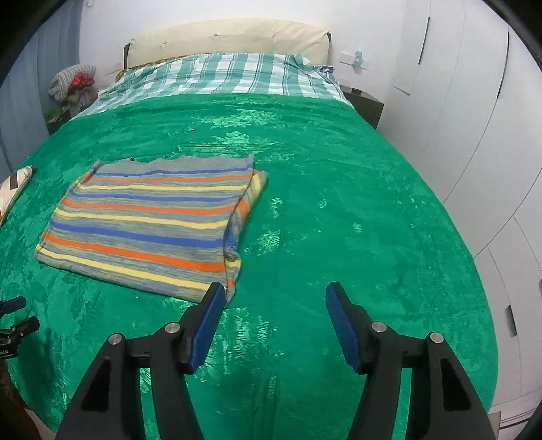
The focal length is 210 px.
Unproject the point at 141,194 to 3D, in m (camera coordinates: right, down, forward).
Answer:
(-0.233, -0.063, 0.307)

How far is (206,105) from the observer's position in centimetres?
63.8

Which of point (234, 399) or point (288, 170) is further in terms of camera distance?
point (288, 170)

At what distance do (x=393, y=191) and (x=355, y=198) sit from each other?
10.3 centimetres

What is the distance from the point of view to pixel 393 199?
347 mm

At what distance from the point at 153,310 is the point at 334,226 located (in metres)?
0.266

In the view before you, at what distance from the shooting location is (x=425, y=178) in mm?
1082

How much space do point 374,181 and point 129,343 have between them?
440 mm

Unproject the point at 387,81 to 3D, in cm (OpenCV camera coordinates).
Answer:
(103.5, -135.6, 131.5)

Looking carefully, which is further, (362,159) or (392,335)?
(362,159)

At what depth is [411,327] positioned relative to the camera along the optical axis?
0.671 ft

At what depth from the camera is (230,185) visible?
0.332 metres

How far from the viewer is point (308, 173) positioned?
375 millimetres

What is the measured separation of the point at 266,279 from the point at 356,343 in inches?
6.88

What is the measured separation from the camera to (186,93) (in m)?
0.807

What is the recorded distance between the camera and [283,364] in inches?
6.98

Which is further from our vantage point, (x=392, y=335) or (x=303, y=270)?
(x=303, y=270)

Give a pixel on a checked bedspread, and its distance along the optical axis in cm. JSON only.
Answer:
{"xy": [230, 74], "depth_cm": 99.6}
